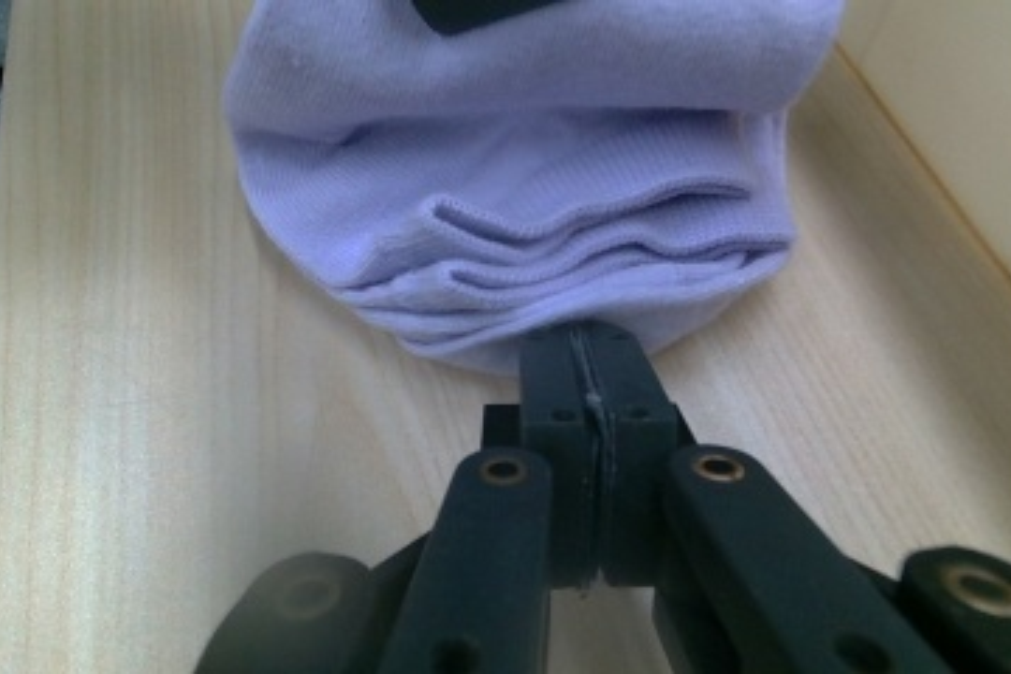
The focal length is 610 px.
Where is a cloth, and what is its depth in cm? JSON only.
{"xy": [512, 175], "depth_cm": 9.3}
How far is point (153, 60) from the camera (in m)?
0.162
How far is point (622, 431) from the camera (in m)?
0.065
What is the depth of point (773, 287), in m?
0.123
